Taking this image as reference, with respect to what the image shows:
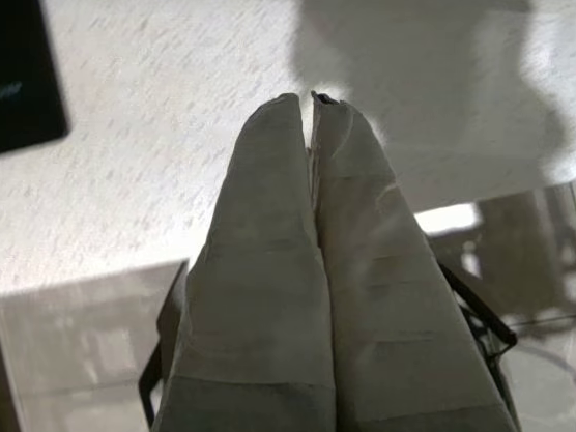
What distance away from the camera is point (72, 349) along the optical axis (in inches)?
51.53

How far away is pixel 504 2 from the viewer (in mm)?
368

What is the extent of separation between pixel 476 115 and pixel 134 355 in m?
1.04

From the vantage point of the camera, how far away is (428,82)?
1.258 feet

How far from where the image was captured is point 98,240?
1.468 feet

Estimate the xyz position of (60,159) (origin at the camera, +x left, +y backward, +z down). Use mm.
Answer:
(156, -444, -39)

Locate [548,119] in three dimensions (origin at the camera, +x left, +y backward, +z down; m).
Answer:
(-0.142, -0.373, -0.053)

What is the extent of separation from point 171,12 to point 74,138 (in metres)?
0.11

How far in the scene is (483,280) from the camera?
1.14 metres

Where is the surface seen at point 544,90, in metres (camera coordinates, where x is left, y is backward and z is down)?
(-0.140, -0.371, -0.069)

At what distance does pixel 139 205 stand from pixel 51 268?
8.3 cm

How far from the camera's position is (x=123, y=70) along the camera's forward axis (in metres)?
0.42

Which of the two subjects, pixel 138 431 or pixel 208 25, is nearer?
pixel 208 25

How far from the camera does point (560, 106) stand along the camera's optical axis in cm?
37.1

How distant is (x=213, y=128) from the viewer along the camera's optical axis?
1.365ft

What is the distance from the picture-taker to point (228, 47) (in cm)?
40.6

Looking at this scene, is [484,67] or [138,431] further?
[138,431]

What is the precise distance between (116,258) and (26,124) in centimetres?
11.1

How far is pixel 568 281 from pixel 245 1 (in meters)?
0.88

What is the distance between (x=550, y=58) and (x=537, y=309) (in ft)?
2.74

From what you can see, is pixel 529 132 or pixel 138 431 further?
pixel 138 431
